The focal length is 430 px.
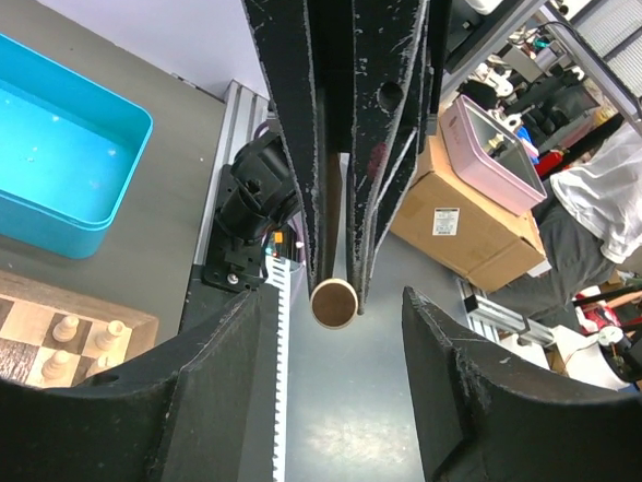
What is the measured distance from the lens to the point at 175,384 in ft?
0.237

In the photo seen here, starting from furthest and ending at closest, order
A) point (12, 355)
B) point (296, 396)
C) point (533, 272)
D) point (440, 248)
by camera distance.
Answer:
point (533, 272), point (440, 248), point (296, 396), point (12, 355)

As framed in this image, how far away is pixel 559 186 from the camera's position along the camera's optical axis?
135.4 cm

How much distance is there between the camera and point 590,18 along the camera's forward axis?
4.194 metres

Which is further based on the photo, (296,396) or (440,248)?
(440,248)

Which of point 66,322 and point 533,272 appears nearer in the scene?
point 66,322

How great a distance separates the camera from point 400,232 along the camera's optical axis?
76.5 cm

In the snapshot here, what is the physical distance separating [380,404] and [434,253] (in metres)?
0.338

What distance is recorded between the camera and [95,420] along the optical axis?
0.048 meters

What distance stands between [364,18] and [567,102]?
4812 mm

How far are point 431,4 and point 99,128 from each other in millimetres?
469

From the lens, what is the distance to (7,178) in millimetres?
413

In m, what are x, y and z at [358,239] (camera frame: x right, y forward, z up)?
(0.014, 0.154, 0.000)

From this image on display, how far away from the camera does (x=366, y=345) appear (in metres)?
0.585

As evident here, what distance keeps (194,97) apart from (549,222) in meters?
1.141

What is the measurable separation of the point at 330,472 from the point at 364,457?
54mm

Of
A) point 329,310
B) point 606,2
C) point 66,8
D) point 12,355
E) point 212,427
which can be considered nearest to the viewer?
point 212,427

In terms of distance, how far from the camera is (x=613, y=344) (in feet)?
3.192

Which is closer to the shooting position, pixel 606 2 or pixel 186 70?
pixel 186 70

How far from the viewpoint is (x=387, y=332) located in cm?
62.7

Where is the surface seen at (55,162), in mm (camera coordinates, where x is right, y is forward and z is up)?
(-283, 454, 84)

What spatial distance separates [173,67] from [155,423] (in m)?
0.740

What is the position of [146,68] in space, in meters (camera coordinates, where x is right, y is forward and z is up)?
(-0.257, 0.629, 0.254)
